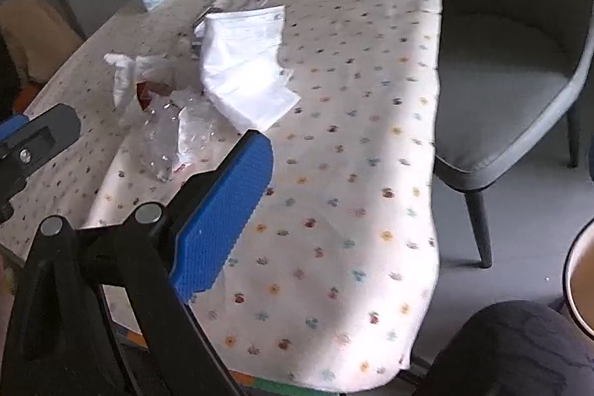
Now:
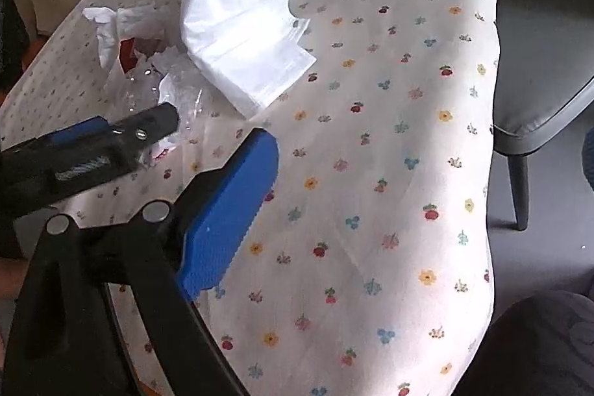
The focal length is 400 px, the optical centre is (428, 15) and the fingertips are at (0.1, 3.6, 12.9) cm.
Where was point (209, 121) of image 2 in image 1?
[217, 145]
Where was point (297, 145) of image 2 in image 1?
[290, 157]
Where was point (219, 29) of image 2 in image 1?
[228, 73]
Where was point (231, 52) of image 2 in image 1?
[237, 90]
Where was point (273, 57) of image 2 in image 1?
[268, 95]
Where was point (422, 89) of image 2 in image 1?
[380, 115]
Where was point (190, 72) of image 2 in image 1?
[203, 106]
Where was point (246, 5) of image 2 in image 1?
[247, 56]
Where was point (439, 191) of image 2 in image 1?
[393, 179]
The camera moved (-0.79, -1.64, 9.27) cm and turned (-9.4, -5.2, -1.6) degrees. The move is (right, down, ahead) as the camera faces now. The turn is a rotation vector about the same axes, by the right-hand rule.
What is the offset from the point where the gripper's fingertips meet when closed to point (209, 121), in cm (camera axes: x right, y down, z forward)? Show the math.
Match in image 1: (217, 145)
Lens distortion: too large to triangulate
Depth ≈ 24.2 cm
Right of the camera ≈ -15.3 cm
Down from the camera ≈ 7.4 cm
Offset = (right, down, depth) − fingertips = (-15.3, 7.4, 24.2) − (0.1, 3.6, 12.9) = (-15.4, 3.8, 11.3) cm
Between the fingers? no
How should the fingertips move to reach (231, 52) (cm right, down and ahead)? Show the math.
Match in image 1: (237, 90)
Lens distortion: too large to triangulate
Depth ≈ 23.6 cm
Right of the camera ≈ -12.8 cm
Down from the camera ≈ 2.4 cm
Offset = (right, down, depth) − fingertips = (-12.8, 2.4, 23.6) − (0.1, 3.6, 12.9) = (-12.9, -1.2, 10.7) cm
Between the fingers? no
